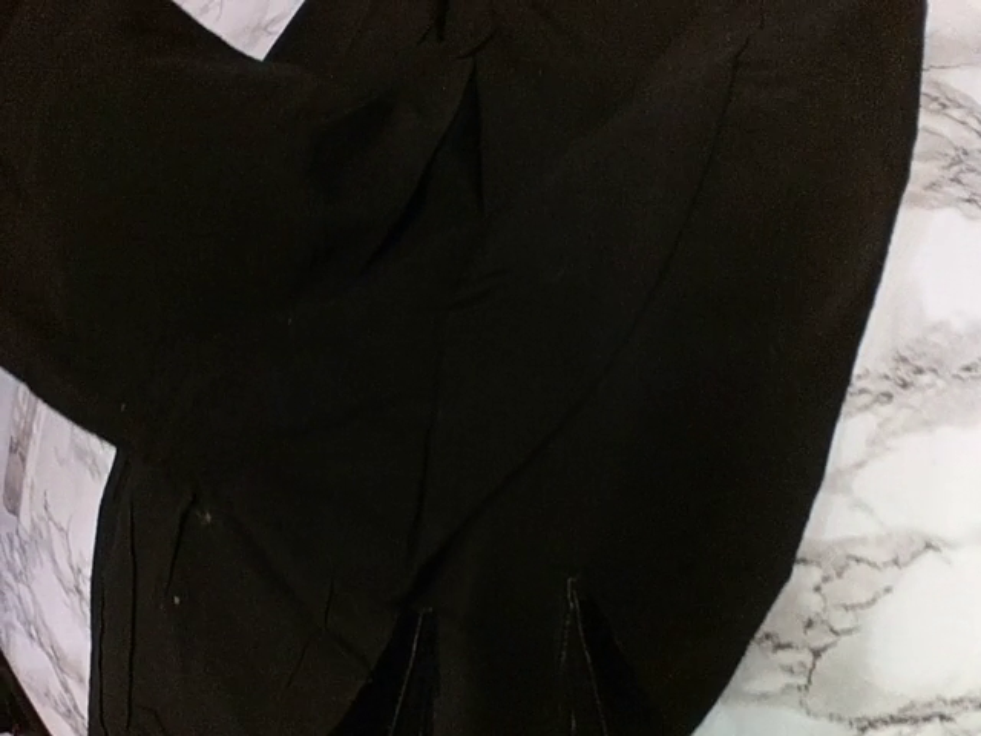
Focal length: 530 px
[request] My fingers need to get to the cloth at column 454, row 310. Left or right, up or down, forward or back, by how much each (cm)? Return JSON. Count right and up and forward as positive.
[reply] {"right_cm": -0.8, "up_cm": 3.4, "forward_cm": 8.5}
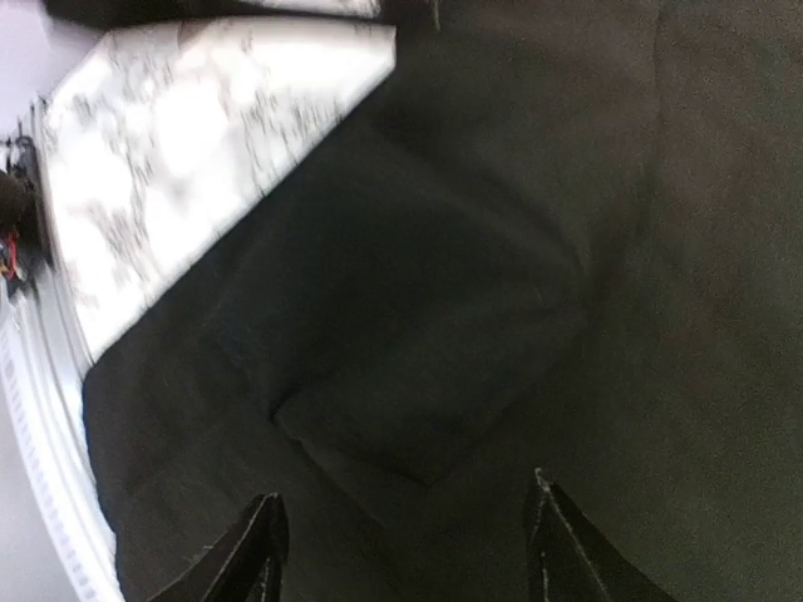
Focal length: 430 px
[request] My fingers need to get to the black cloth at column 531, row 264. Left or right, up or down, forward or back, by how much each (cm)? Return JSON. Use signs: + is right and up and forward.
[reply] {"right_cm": 5.8, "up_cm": 2.4, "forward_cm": 10.1}
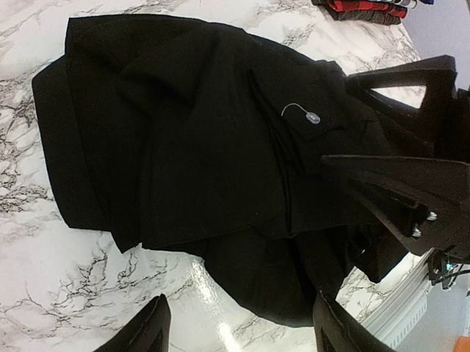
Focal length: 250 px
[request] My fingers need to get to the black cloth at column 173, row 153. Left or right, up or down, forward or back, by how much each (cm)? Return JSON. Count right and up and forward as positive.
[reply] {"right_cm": -4.4, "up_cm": 3.8, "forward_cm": 8.8}
